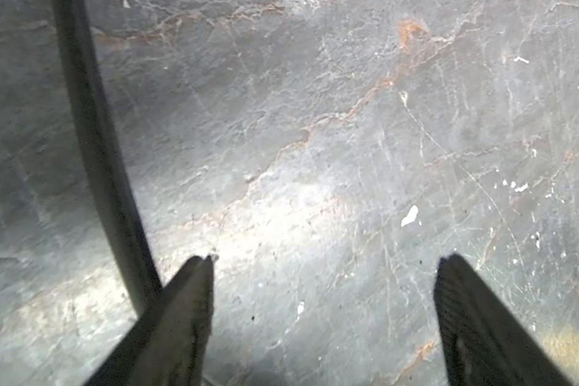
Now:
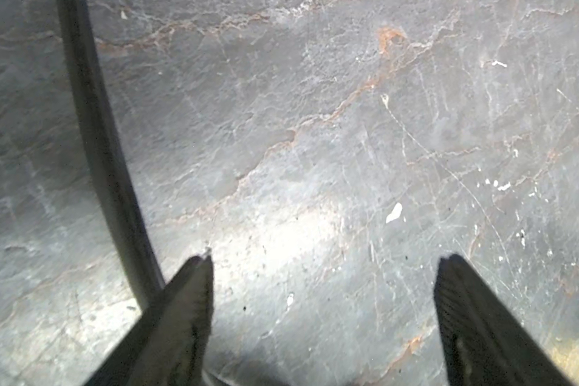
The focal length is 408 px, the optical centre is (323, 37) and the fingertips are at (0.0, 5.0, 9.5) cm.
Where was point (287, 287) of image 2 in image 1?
[298, 295]
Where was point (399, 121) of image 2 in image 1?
[417, 120]
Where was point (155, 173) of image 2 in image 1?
[160, 176]
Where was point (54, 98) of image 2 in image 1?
[48, 95]
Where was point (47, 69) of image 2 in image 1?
[40, 63]
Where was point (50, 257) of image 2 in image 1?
[44, 268]
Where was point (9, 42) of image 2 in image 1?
out of view
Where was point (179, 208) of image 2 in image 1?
[185, 213]
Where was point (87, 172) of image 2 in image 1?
[84, 176]
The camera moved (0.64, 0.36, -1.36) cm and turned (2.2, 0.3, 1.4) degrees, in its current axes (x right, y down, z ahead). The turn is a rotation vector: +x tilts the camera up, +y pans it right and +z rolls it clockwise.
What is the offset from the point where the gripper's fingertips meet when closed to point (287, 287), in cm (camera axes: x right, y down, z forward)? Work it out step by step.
In image 1: (298, 295)
Lens distortion: small
Corrected for the turn = (298, 295) rotated by (-2.2, -0.3, -1.4) degrees = (302, 318)
Shift in y = 318 − 287 = 31 px
Pixels from centre = 318 − 37 = 281 px
Depth = (focal length × move down − pixels from centre × move ahead) / shift = (408 × 0.36 − 281 × (-1.36)) / 31 = (146.88 − (-382.16)) / 31 = 529.04 / 31 = 17.1 cm
Right of the camera ≈ -1.5 cm
Down from the camera ≈ 9.8 cm
Offset = (right, down, depth) − fingertips = (-1.5, 9.8, 17.1) − (0.0, 5.0, 9.5) = (-1.5, 4.8, 7.6) cm
Between the fingers? no
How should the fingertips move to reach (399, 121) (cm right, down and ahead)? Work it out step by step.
In image 1: (417, 120)
Lens distortion: small
Corrected for the turn = (417, 120) rotated by (-2.2, -0.3, -1.4) degrees = (418, 134)
Shift in x = 418 − 399 = 19 px
Pixels from centre = 418 − 323 = 95 px
Depth = (focal length × move right − pixels from centre × move ahead) / shift = (408 × 0.64 − 95 × (-1.36)) / 19 = (261.12 − (-129.2)) / 19 = 390.32 / 19 = 20.5 cm
Right of the camera ≈ 3.8 cm
Down from the camera ≈ 4.0 cm
Offset = (right, down, depth) − fingertips = (3.8, 4.0, 20.5) − (0.0, 5.0, 9.5) = (3.8, -1.0, 11.0) cm
Between the fingers? no
